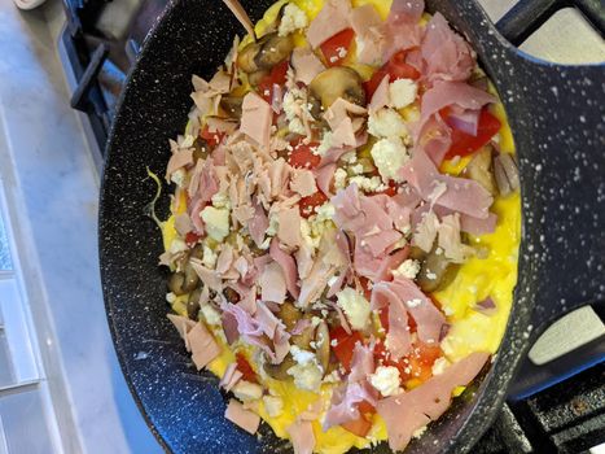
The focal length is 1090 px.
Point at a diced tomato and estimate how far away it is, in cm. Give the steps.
Location: (468, 139)
Edge pixels: (446, 155), (499, 121)
Size in the image = sqrt((499 - 446)^2 + (155 - 121)^2) = 63 px
Actual size ≈ 3.2 cm
Depth = focal length * actual size / size in the image = 1090 * 3.2 / 63 = 55.4 cm
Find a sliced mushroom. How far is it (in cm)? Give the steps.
Location: (336, 87)
Edge pixels: (311, 94), (362, 81)
Size in the image = sqrt((362 - 311)^2 + (94 - 81)^2) = 53 px
Actual size ≈ 2.9 cm
Depth = focal length * actual size / size in the image = 1090 * 2.9 / 53 = 59.6 cm
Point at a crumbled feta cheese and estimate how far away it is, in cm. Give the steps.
Location: (390, 157)
Edge pixels: (389, 138), (391, 179)
Size in the image = sqrt((391 - 389)^2 + (179 - 138)^2) = 41 px
Actual size ≈ 2.2 cm
Depth = focal length * actual size / size in the image = 1090 * 2.2 / 41 = 58.5 cm
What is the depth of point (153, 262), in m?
0.730
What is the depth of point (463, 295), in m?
0.564
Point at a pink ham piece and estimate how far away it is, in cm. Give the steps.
Location: (455, 187)
Edge pixels: (404, 165), (489, 210)
Size in the image = sqrt((489 - 404)^2 + (210 - 165)^2) = 96 px
Actual size ≈ 4.8 cm
Depth = focal length * actual size / size in the image = 1090 * 4.8 / 96 = 54.5 cm
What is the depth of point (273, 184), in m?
0.630
